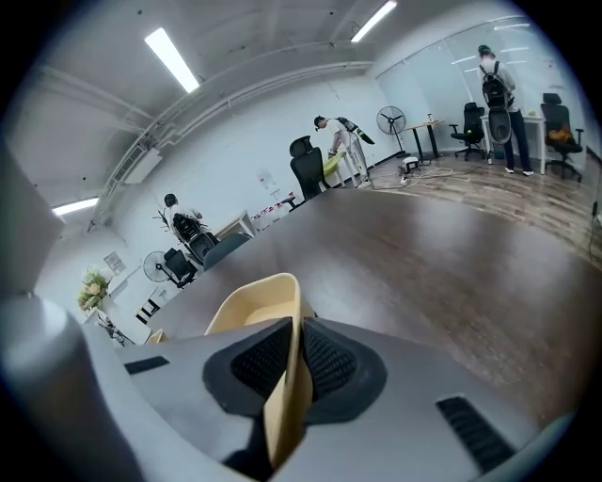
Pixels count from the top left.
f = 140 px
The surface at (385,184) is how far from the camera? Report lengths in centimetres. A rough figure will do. It's about 210 cm away.
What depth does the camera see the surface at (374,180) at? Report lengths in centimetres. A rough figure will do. Its depth is about 245 cm.
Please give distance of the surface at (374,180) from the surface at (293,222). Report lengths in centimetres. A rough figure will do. Best guess: 282 cm.
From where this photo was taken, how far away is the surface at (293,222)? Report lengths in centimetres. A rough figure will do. 41 cm or so.
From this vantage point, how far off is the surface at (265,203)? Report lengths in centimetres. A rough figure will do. It's about 288 cm away.
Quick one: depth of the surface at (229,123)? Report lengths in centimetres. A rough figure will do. About 214 cm.
